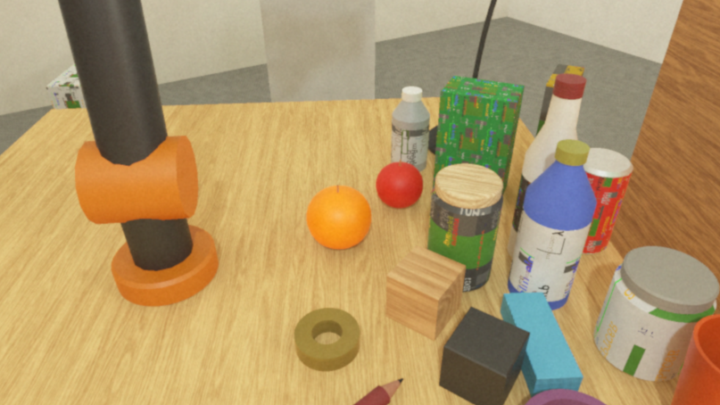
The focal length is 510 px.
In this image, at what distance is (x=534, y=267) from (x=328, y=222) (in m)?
0.24

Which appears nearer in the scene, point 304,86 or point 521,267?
point 521,267

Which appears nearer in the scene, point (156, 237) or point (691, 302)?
point (691, 302)

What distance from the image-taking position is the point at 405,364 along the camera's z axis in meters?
0.51

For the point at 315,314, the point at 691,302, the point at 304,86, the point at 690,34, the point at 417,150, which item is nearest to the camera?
the point at 691,302

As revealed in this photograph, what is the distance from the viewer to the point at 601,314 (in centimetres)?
50.9

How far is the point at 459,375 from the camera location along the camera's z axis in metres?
0.46

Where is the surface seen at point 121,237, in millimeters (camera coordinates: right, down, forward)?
(-321, 47, 683)

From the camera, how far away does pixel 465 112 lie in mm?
673

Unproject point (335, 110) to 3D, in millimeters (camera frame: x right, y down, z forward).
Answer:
(-50, -186, 1017)

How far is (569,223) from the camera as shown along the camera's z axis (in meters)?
0.50

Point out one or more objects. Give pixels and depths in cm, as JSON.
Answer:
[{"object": "bottle", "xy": [410, 129], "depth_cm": 76.7}, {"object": "jar", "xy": [654, 311], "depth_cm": 44.4}, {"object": "block", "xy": [543, 343], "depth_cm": 49.1}]

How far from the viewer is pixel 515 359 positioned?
0.44 meters

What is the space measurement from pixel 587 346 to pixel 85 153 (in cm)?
54.8

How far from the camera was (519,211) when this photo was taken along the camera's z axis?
0.60 m

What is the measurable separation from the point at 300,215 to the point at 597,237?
391 millimetres

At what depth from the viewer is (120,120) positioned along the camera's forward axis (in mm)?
483

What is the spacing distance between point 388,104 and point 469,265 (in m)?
0.55
